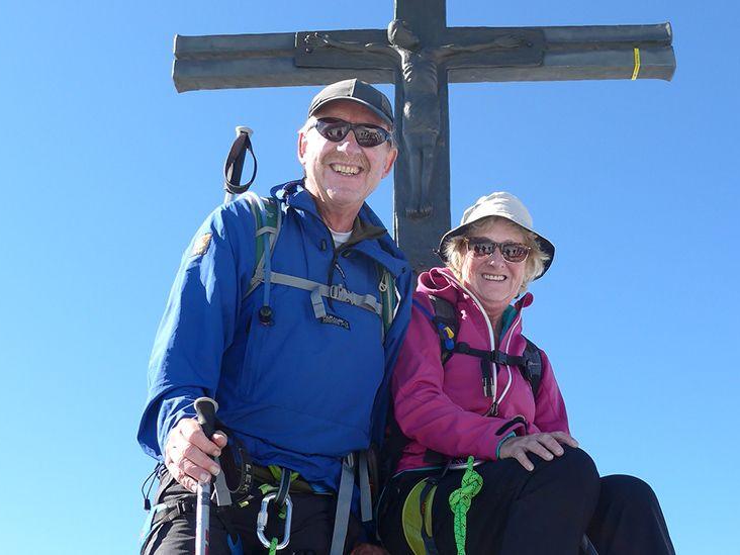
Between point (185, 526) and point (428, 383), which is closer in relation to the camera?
point (185, 526)

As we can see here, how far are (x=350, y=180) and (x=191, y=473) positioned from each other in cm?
137

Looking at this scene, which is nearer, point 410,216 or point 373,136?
point 373,136

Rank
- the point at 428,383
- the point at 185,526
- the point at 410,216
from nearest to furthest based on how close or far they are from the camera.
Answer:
1. the point at 185,526
2. the point at 428,383
3. the point at 410,216

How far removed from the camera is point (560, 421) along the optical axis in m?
3.94

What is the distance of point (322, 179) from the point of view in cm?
372

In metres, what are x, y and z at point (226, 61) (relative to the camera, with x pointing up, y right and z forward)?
(1.27, -0.84, 5.83)

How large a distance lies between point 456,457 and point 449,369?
39 cm

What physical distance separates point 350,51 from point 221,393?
123 inches

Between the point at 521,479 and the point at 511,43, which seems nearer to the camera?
the point at 521,479

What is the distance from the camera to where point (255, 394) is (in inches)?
129

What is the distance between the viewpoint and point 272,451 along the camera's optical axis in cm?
326

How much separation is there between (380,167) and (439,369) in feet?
2.62

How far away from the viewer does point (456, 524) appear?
125 inches

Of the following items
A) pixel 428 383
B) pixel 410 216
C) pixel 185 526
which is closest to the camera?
pixel 185 526

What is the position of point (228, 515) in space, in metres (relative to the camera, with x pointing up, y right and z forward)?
(-0.76, -0.45, 3.18)

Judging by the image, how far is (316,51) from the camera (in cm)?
585

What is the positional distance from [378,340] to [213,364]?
0.67m

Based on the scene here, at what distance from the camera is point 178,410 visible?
2921mm

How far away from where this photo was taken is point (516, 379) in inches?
148

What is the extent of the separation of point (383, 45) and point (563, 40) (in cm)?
107

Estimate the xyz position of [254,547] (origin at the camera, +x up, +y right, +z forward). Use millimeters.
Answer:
(-875, -375, 3219)

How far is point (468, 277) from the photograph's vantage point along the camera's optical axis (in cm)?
403
